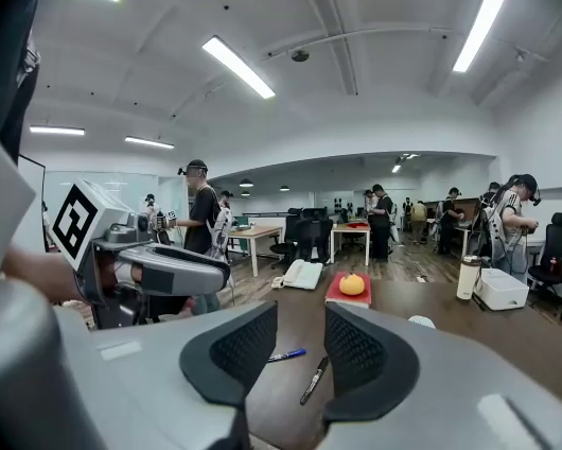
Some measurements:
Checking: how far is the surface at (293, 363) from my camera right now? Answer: 1.1 feet
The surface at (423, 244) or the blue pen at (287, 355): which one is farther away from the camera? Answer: the surface at (423, 244)
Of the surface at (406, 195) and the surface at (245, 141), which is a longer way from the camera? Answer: the surface at (406, 195)
